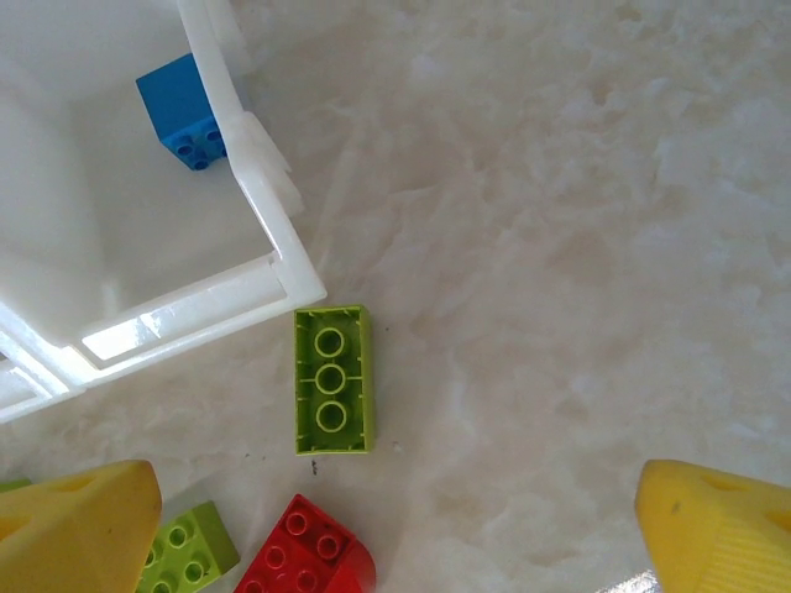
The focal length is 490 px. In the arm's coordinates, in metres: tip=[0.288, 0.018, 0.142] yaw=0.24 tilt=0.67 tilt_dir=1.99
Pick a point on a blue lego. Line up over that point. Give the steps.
Blue lego: pixel (171, 89)
Where the gripper would land: (439, 439)
Gap right in the image ~ -0.124 m
Gap up in the image ~ 0.166 m
Image right, in the arm's axes = (cos(yaw), sin(yaw)) = (cos(0.24), sin(0.24)) = (0.971, 0.238)
Image up, in the arm's axes = (-sin(yaw), cos(yaw)) = (-0.238, 0.971)
Move = gap right * image right + gap up * image up = -0.124 * (0.971, 0.238) + 0.166 * (-0.238, 0.971) = (-0.160, 0.132) m
New position = tip + move = (0.288, 0.018) + (-0.160, 0.132) = (0.128, 0.150) m
Length of the move = sqrt((-0.160)**2 + 0.132**2) = 0.207 m
Lined up before moving (within 0.02 m)? 0.207 >= 0.02, so no
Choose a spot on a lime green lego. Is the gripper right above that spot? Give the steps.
Lime green lego: pixel (193, 550)
Where the gripper would land: (439, 439)
Gap right in the image ~ -0.105 m
Gap up in the image ~ -0.045 m
Image right, in the arm's axes = (cos(yaw), sin(yaw)) = (cos(0.24), sin(0.24)) = (0.971, 0.238)
Image up, in the arm's axes = (-sin(yaw), cos(yaw)) = (-0.238, 0.971)
Move = gap right * image right + gap up * image up = -0.105 * (0.971, 0.238) + (-0.045) * (-0.238, 0.971) = (-0.091, -0.069) m
New position = tip + move = (0.288, 0.018) + (-0.091, -0.069) = (0.197, -0.051) m
Length of the move = sqrt((-0.091)**2 + (-0.069)**2) = 0.114 m
Lined up (within 0.02 m)? 0.114 >= 0.02, so no
